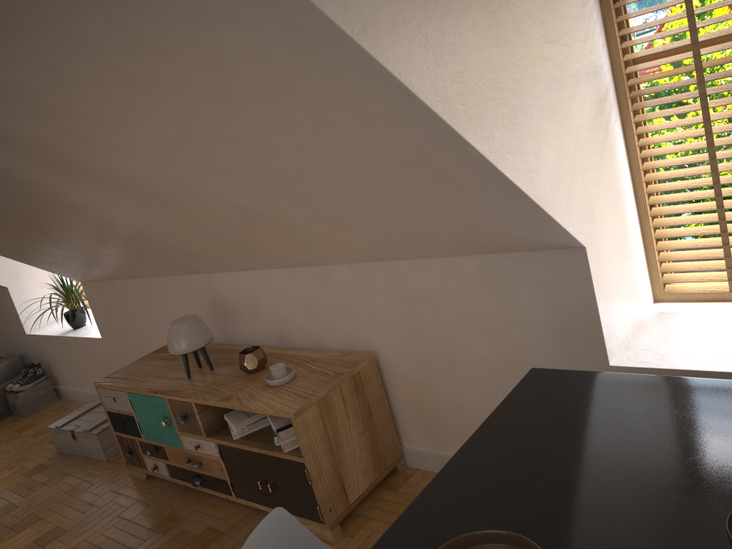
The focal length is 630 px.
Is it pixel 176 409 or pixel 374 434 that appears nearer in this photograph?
pixel 374 434

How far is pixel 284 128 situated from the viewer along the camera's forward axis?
5.93ft

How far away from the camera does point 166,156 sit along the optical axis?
2161 mm

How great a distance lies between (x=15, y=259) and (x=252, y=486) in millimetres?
2570

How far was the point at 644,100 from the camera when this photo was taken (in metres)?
2.59

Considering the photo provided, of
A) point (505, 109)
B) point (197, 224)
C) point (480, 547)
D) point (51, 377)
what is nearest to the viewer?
point (480, 547)

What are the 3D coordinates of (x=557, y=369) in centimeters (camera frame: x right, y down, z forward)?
(53, 34, 177)

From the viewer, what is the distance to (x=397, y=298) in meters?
2.87

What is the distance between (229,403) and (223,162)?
128 cm

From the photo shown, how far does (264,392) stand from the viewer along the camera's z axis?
9.59 ft

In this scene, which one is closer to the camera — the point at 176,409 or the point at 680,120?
the point at 680,120

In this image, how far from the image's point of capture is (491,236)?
90.8 inches

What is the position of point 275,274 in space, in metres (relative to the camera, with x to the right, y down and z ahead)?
(-0.48, 0.14, 3.34)

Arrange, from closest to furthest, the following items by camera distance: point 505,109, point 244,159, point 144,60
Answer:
point 144,60 → point 505,109 → point 244,159

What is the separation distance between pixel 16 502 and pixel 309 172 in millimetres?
3318

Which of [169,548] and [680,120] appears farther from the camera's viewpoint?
[169,548]

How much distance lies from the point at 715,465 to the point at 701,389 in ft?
0.98

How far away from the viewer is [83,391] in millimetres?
5440

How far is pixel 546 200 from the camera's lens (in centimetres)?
202

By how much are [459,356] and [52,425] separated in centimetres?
328

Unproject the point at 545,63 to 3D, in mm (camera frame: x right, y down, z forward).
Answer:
(590, -605, 2086)

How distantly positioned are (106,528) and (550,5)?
10.8ft

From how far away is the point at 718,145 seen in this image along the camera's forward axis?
7.75 feet
